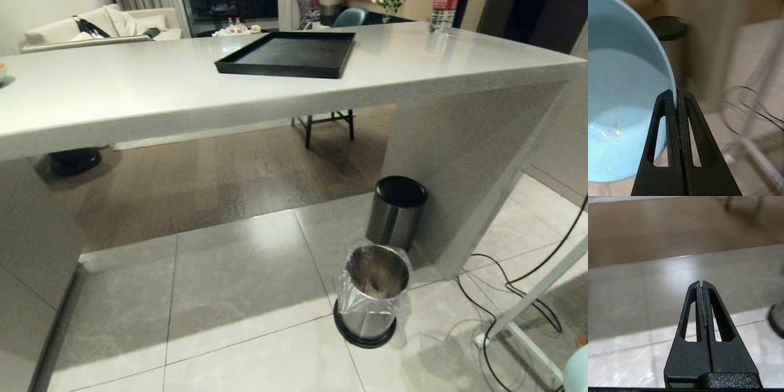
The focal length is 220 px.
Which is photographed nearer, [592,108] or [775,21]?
[592,108]

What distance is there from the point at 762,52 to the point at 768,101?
414 millimetres

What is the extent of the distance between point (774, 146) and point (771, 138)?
0.03 metres

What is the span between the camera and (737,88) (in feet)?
3.80

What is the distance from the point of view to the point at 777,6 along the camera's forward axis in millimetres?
1864

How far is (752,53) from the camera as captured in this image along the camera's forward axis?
1.38m

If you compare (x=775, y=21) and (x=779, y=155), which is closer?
(x=779, y=155)

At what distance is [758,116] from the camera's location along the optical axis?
1029 mm

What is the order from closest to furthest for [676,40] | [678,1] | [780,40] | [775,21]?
[780,40], [676,40], [678,1], [775,21]

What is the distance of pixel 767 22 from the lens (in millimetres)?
1666

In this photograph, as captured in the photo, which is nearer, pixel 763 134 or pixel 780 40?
pixel 780 40

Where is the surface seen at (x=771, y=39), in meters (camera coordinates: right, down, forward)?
(0.527, -0.364, 1.490)

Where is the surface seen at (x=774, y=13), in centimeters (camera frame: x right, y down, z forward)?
(64.9, -62.4, 176.3)

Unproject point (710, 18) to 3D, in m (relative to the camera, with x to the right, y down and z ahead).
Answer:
(0.085, -0.289, 0.843)

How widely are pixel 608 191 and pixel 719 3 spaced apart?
0.74 meters

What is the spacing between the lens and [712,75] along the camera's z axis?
94.3 centimetres

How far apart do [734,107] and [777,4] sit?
1239mm

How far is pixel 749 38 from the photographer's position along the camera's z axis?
1.50m

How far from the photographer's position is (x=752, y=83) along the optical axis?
118.6cm

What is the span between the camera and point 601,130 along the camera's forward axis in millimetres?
170

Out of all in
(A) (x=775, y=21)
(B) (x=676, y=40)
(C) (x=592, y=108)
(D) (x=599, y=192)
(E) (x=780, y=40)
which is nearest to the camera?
(C) (x=592, y=108)

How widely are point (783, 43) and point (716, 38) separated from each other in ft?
1.15

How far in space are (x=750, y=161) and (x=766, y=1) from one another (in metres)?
1.51
